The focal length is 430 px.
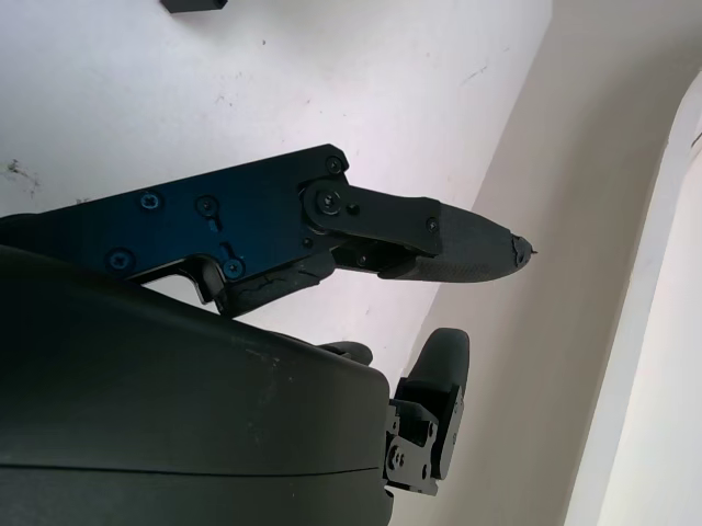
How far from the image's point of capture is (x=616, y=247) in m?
0.59

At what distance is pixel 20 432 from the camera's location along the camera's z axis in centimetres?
4.6

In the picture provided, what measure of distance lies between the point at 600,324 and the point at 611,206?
181 mm

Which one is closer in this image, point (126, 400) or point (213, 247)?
point (126, 400)

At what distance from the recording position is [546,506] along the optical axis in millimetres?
481

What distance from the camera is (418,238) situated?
10.1 cm

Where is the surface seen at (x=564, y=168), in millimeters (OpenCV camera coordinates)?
(310, -146, 651)

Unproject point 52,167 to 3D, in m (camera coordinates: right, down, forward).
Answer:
(-0.128, -0.040, 0.177)

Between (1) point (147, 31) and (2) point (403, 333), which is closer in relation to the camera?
(1) point (147, 31)

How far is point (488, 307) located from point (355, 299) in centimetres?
25.4

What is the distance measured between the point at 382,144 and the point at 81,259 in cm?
33.5

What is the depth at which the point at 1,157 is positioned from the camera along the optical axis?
16.4cm

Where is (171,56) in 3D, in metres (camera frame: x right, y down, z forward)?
(-0.094, -0.103, 0.212)

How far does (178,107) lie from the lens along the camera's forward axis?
218mm

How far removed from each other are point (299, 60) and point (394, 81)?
124 mm

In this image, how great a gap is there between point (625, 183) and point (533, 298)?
22.6 centimetres

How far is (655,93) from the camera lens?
0.67 meters

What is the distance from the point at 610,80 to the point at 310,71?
61.9 cm

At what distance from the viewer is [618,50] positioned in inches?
27.96

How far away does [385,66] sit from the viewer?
1.207 feet

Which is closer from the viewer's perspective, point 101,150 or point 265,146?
point 101,150

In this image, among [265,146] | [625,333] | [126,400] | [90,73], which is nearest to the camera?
[126,400]

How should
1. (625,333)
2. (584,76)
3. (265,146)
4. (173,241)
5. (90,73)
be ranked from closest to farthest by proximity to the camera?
(173,241), (90,73), (265,146), (625,333), (584,76)
